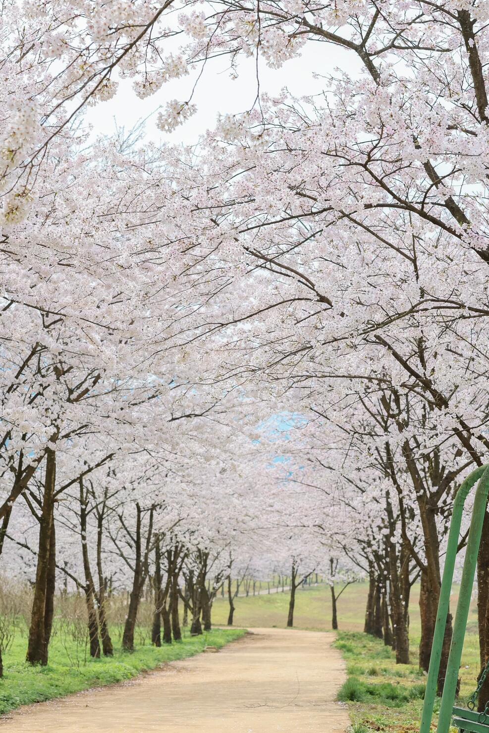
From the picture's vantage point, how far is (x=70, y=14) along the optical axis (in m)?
5.62

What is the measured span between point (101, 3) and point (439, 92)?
4537 millimetres

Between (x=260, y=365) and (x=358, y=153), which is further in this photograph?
(x=260, y=365)

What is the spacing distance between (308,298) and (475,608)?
15075mm

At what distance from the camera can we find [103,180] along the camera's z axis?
1281 centimetres

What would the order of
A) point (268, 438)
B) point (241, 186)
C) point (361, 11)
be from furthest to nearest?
point (268, 438), point (241, 186), point (361, 11)

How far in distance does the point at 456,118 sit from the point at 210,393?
22.3 feet

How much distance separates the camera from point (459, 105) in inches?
363

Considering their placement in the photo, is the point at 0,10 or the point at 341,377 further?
the point at 341,377

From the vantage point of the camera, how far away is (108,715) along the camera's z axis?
1179cm

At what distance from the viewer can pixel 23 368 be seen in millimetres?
15583

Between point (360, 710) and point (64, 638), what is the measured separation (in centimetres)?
1336

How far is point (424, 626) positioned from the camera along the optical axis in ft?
61.2

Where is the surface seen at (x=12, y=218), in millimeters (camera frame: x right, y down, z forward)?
(-1108, -707, 4794)

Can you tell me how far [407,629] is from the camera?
22.0m

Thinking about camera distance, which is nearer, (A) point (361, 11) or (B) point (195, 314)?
(A) point (361, 11)

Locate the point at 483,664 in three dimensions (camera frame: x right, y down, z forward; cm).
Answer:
(262, 327, 1087)

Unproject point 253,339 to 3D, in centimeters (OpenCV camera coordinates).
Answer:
(11, -32, 1206)

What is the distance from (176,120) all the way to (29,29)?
3037 millimetres

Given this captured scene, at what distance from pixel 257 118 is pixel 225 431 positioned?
12.5m

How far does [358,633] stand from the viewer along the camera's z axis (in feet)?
146

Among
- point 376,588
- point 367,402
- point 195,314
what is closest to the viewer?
point 195,314

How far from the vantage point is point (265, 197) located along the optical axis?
9044 millimetres
